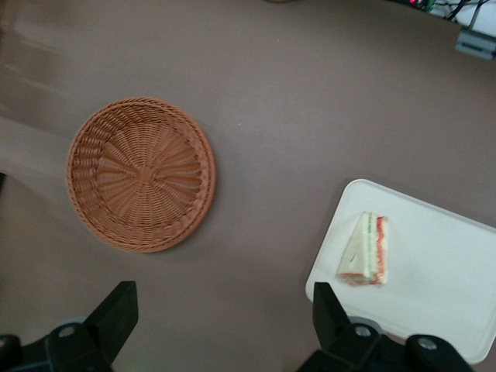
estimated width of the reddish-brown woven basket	28.9cm
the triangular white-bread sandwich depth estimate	51.0cm
